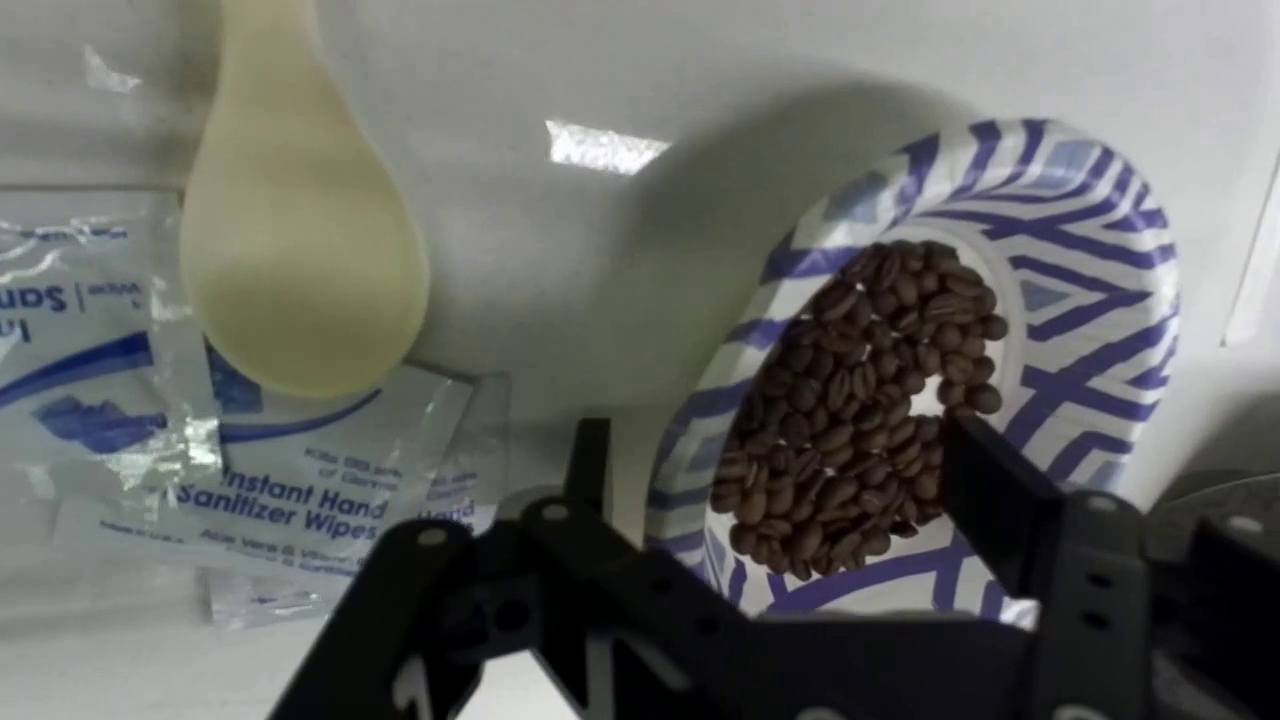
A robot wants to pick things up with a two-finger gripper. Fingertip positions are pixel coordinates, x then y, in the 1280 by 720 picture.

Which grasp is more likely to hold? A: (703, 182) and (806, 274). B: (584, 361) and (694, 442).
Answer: A

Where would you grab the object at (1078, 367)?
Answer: [[915, 266], [961, 62]]

